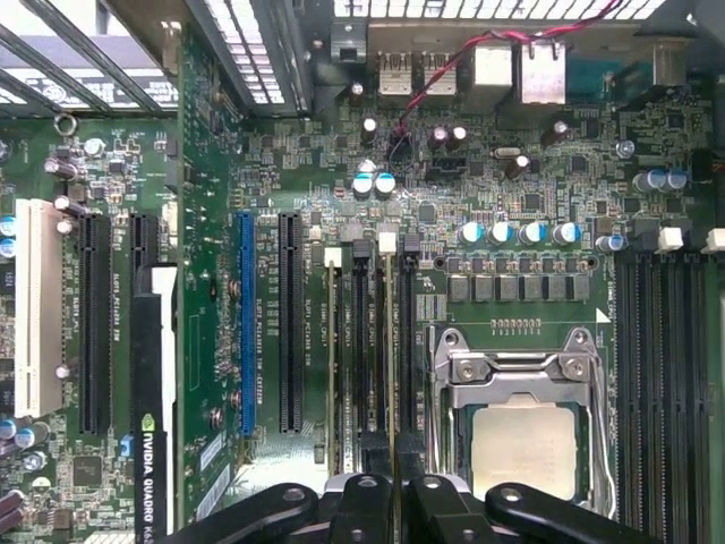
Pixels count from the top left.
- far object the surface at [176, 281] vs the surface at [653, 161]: surface at [653, 161]
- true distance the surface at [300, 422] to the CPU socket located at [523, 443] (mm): 92
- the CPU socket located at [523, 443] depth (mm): 184
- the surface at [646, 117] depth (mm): 196
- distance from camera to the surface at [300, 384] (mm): 186
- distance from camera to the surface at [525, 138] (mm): 194
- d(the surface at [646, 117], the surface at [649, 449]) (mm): 144
